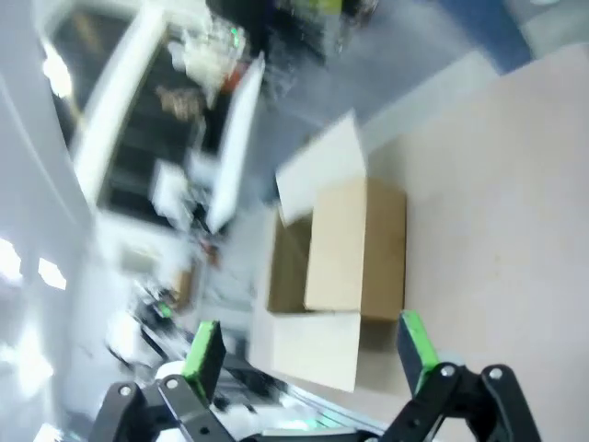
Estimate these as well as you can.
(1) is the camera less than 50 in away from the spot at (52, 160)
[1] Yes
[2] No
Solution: 2
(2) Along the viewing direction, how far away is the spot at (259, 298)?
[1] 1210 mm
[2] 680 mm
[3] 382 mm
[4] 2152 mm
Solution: 1
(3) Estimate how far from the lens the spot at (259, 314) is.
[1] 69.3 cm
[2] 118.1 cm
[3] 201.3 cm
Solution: 2
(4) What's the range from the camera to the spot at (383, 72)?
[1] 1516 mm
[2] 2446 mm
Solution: 2
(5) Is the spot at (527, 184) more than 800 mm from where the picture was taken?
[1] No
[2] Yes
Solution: 1
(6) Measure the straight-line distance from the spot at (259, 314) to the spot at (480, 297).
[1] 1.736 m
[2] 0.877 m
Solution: 2
